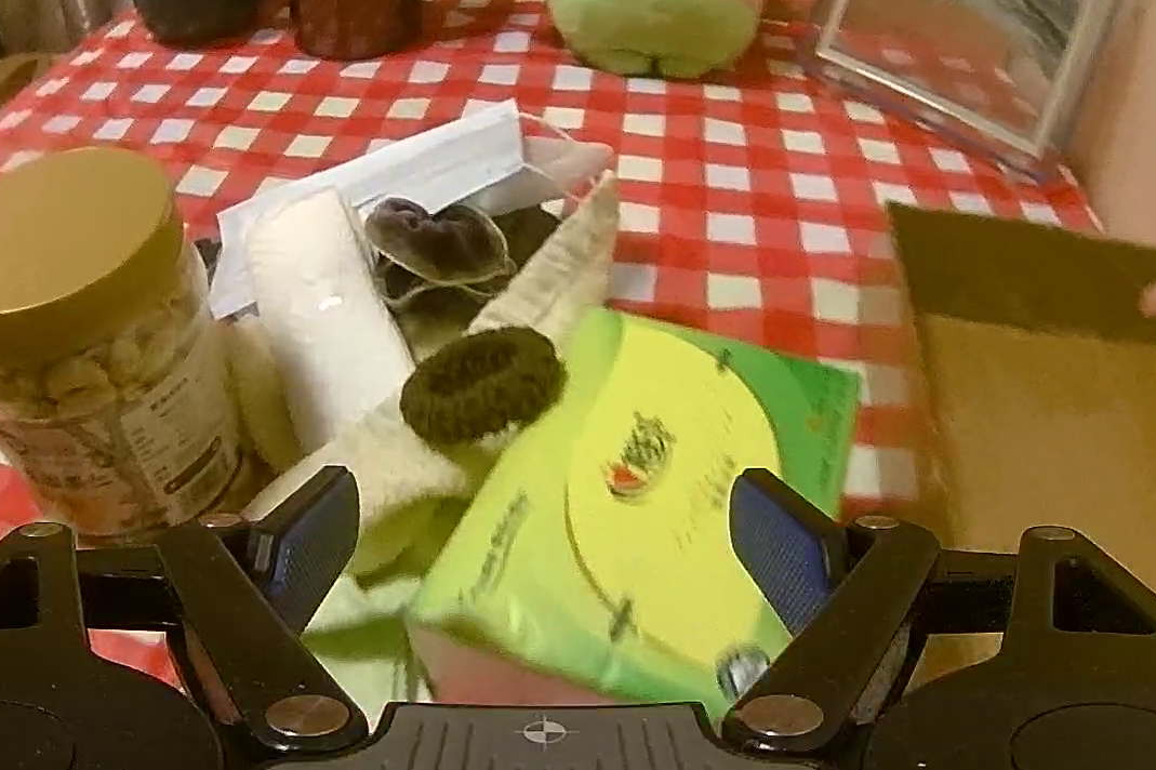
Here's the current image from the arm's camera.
Query: to bring the open cardboard box at pixel x=1085, y=361 to the green tissue pack at pixel x=642, y=502, closer to camera or farther from camera?
Result: Closer.
Query: right or left: where does the white roll at pixel x=329, y=309 have to go to get to the cream towel at pixel x=556, y=275?
Result: Right.
Query: Take the green tissue pack at pixel x=642, y=502 as the reference point: in the frame, is the dark pouch at pixel x=437, y=242 up or down from it?
Result: Up.
Query: Is the dark hair scrunchie at pixel x=482, y=384 thinner than 22mm across? Answer yes or no.
Result: No.
